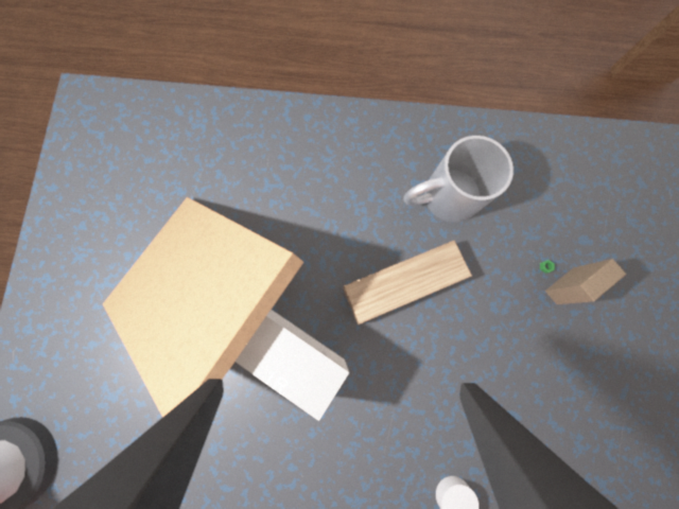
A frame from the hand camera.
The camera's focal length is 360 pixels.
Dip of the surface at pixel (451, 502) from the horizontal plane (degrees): 0
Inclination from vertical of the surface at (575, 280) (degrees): 0
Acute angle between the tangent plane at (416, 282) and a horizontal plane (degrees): 0
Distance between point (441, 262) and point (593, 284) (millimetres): 145
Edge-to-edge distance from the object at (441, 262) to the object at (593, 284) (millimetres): 95
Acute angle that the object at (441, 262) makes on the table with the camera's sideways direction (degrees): 23
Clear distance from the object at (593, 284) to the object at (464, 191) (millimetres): 118
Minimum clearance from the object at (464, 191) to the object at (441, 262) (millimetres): 29
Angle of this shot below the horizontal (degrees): 79
